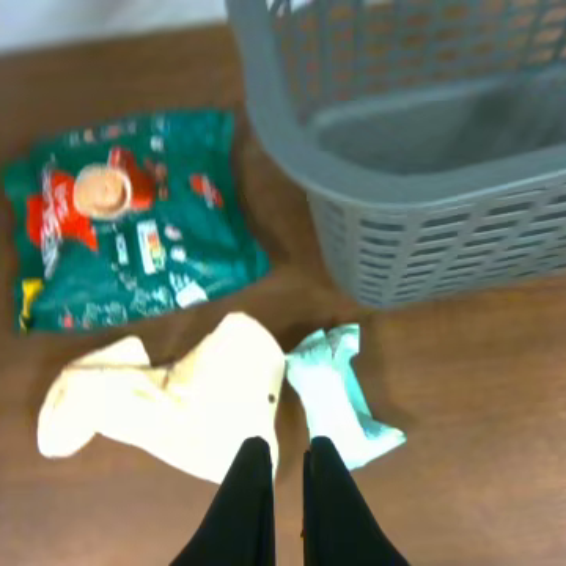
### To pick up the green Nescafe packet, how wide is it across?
about 22.3cm

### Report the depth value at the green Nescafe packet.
about 43.7cm

